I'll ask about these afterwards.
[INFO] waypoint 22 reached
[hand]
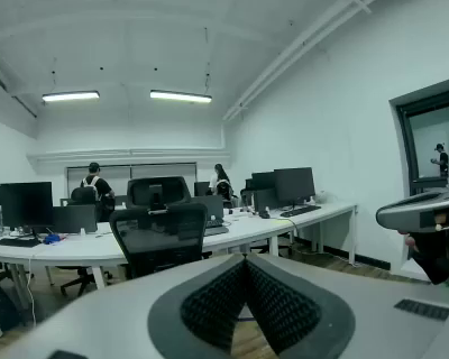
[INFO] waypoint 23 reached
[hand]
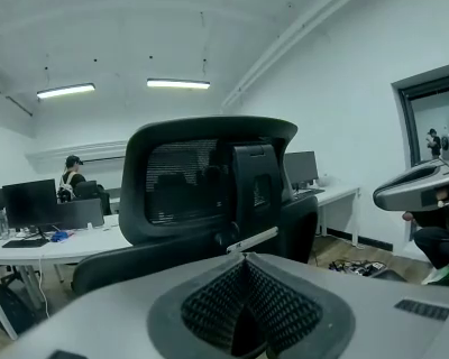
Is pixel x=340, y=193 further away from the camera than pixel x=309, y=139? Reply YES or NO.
NO
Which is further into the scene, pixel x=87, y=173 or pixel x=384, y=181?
pixel x=87, y=173
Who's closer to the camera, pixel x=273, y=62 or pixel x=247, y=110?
pixel x=273, y=62
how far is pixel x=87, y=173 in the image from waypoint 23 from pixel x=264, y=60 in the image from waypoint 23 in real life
4.83 m
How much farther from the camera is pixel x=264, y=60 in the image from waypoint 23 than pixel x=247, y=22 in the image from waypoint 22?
0.53 m
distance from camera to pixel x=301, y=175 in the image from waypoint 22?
1.90 m
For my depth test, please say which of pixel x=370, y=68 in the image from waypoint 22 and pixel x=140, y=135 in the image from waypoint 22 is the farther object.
pixel x=140, y=135 in the image from waypoint 22
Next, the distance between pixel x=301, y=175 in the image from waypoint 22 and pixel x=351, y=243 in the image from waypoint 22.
1.04 m
